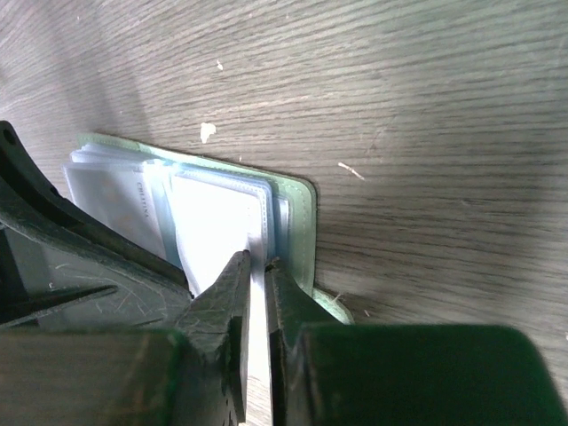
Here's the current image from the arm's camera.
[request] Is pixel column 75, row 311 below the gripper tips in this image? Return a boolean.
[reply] True
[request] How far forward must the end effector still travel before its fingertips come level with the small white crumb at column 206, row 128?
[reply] Roughly 1.7 inches
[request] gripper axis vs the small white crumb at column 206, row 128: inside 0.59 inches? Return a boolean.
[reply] False
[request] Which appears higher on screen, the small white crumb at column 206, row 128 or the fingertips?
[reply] The small white crumb at column 206, row 128
